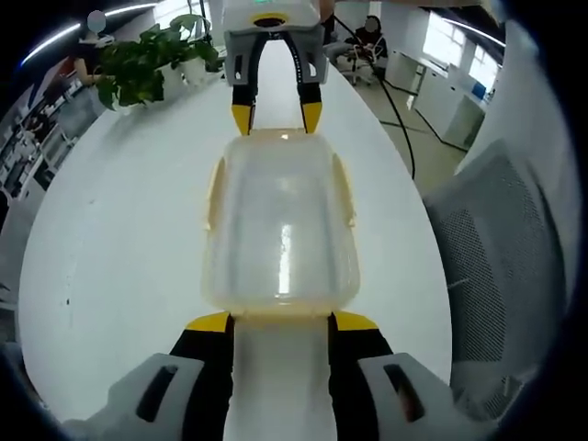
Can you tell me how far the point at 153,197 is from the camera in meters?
0.245

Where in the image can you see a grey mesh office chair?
(501, 239)

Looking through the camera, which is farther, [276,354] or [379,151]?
[379,151]

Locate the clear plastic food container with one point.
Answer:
(281, 225)

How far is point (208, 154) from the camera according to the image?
0.939ft

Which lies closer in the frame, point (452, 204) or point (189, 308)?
point (189, 308)

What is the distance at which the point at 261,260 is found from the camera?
0.178m

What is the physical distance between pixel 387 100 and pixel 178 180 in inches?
113.76

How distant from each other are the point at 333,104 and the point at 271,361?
1.559 ft

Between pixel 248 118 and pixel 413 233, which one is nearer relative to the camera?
pixel 248 118

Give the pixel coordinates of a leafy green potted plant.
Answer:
(152,60)

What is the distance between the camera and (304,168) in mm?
227

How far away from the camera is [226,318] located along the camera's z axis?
0.095 m

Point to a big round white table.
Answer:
(118, 265)

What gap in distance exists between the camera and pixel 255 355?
151 millimetres

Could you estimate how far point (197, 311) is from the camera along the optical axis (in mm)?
170

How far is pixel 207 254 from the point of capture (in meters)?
0.192

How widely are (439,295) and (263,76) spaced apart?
0.676 metres

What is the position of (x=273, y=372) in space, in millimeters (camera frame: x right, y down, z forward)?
(-16, 140, 142)

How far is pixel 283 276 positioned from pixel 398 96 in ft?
11.118

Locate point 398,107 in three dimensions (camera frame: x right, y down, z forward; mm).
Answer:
(1453, -1545, 1996)
